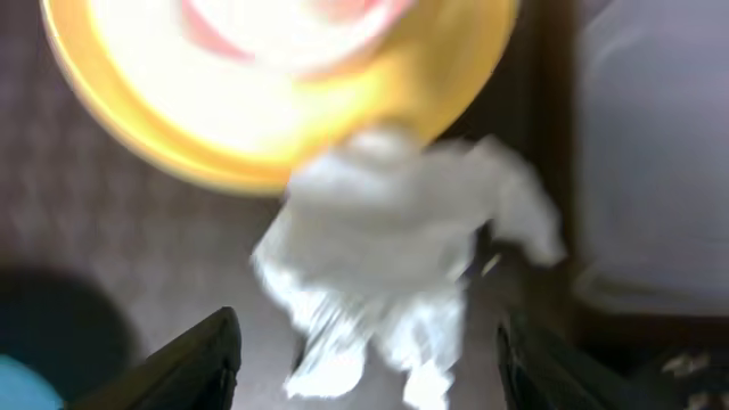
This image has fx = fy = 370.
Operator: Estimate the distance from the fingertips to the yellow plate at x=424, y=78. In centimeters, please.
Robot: 10.8 cm
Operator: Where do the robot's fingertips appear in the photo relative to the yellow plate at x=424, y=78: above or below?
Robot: below
